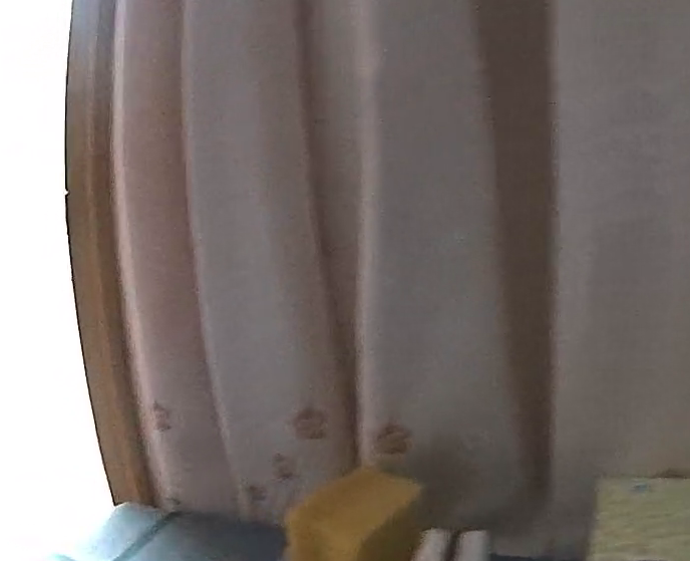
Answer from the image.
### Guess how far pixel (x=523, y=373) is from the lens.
It's about 11.7 in away.

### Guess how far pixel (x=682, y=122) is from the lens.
It's about 9.3 in away.

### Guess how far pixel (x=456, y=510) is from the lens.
It's about 12.5 in away.

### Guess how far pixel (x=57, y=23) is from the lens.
It's about 18.9 in away.

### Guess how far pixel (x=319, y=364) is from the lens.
It's about 13.3 in away.

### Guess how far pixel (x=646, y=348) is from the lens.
It's about 10.4 in away.

